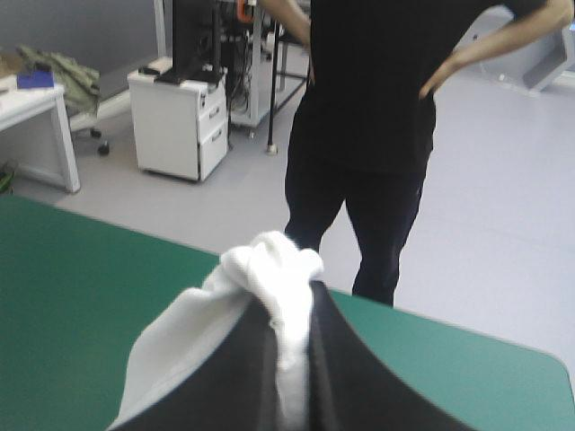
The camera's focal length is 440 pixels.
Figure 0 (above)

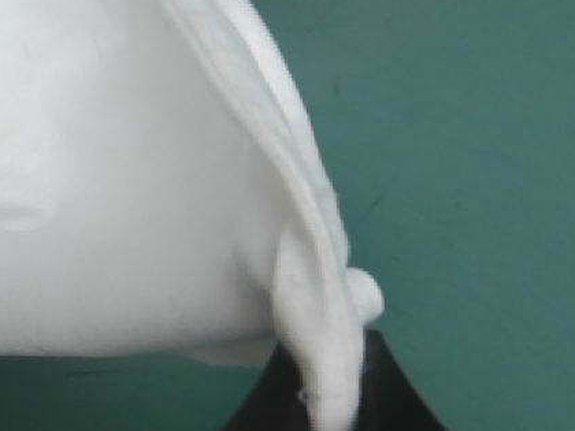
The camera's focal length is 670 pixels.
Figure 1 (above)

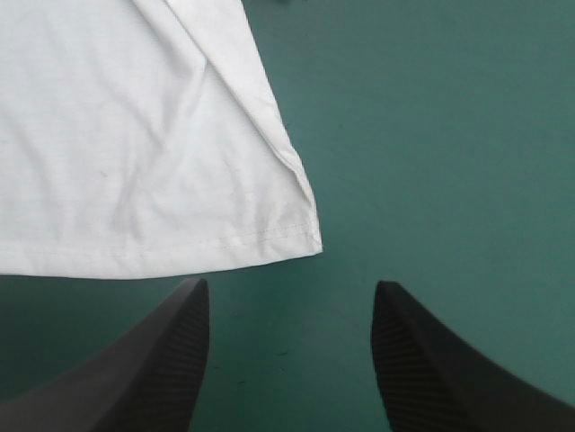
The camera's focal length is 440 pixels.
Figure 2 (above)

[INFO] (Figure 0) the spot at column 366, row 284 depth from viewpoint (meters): 1.4
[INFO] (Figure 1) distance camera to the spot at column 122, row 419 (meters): 0.3
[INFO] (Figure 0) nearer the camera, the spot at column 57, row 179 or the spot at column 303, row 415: spot at column 303, row 415
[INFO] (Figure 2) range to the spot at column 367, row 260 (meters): 0.3
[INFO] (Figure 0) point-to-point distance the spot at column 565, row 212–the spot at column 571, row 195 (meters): 0.2
